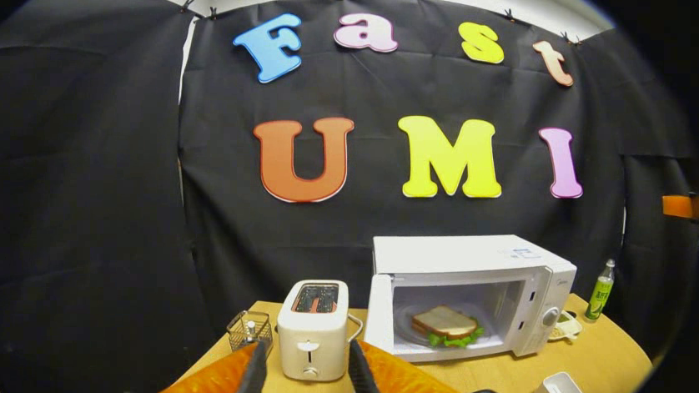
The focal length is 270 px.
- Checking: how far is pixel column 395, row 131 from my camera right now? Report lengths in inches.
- 32.0 inches
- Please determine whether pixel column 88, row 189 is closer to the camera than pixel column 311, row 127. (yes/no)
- yes
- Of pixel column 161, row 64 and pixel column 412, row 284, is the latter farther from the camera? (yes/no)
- no
